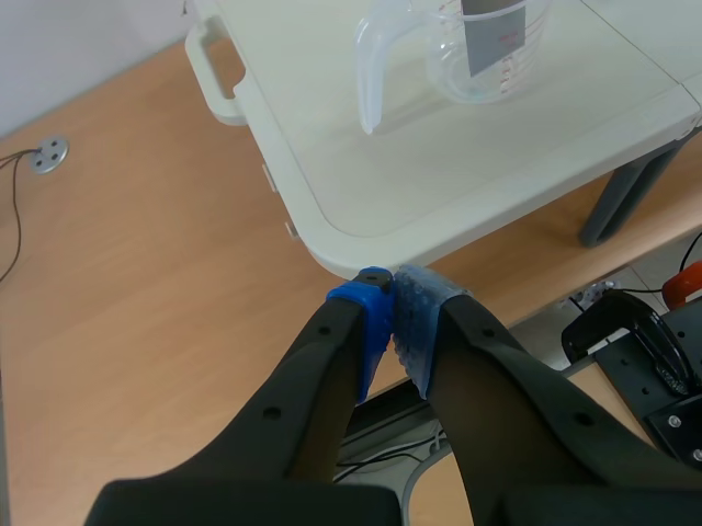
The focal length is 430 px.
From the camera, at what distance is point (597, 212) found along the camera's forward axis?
409mm

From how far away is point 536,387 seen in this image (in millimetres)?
73

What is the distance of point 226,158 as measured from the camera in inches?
25.07

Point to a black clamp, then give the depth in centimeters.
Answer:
(631, 341), 42.3 centimeters

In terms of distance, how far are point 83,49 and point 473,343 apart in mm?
877

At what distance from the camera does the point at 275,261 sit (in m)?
0.559

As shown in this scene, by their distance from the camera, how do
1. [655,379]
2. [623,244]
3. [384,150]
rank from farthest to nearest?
1. [623,244]
2. [655,379]
3. [384,150]

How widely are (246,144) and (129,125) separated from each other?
22.7cm

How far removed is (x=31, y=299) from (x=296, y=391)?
2.342 feet

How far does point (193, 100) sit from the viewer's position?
0.695m

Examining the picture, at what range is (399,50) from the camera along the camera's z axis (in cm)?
34.8

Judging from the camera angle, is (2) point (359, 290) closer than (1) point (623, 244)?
Yes

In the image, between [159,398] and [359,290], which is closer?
[359,290]

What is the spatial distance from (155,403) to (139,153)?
393mm

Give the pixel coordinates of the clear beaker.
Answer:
(483,49)

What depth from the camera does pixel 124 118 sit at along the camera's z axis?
714 mm

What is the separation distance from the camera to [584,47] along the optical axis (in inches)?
12.23

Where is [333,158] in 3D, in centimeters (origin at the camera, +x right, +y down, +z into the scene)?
(-1.6, -8.4, 32.1)

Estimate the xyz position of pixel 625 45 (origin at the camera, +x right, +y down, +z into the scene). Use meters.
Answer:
(0.192, -0.161, 0.303)
